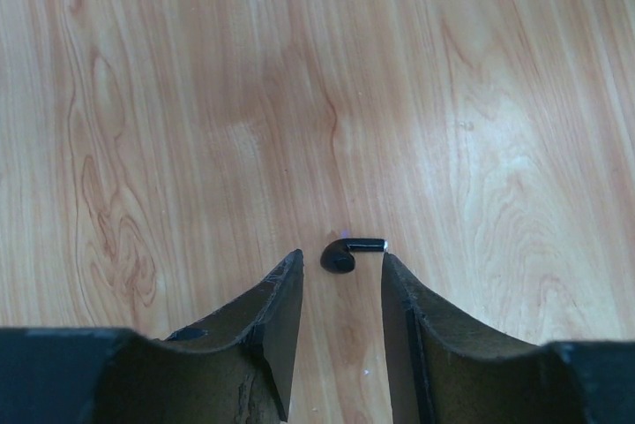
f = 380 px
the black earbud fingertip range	31 millimetres
